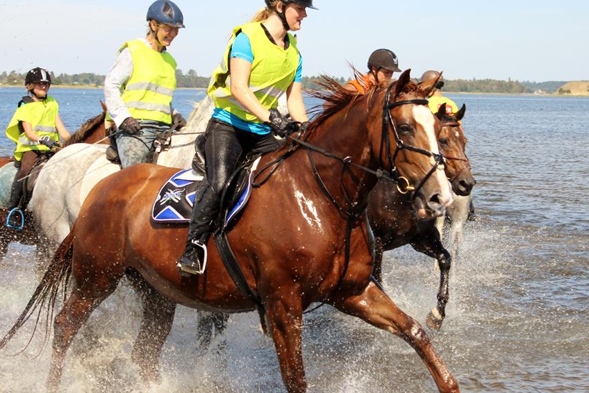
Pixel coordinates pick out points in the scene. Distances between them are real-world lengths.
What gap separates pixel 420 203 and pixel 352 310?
1.22 m

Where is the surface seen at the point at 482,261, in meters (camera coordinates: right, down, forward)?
(3.13, 1.08, 13.84)

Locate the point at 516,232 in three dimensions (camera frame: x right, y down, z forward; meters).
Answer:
(4.51, 0.74, 16.90)

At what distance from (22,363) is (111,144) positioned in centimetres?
244

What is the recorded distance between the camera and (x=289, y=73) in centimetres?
646

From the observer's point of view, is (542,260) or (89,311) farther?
(542,260)

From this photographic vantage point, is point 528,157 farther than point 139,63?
Yes

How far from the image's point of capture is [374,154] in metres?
5.62

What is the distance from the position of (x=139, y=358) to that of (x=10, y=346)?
1.88 meters

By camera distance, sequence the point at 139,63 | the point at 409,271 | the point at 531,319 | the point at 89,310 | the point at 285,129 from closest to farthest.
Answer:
the point at 285,129
the point at 89,310
the point at 139,63
the point at 531,319
the point at 409,271

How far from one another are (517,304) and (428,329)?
1971 mm

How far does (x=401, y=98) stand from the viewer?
5489 mm

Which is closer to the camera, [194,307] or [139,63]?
[194,307]

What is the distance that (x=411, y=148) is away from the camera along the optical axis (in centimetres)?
528

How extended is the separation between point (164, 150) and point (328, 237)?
3.47 m

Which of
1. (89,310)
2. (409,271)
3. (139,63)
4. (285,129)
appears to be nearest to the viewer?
(285,129)

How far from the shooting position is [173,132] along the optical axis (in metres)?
9.04

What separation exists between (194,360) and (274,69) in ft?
11.0

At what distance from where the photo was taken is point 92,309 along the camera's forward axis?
24.0ft

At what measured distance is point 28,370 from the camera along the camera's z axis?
7901 millimetres

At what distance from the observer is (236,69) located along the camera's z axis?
238 inches

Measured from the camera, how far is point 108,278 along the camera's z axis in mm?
7117

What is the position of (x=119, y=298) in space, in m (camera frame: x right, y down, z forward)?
(-1.89, 1.10, 9.07)
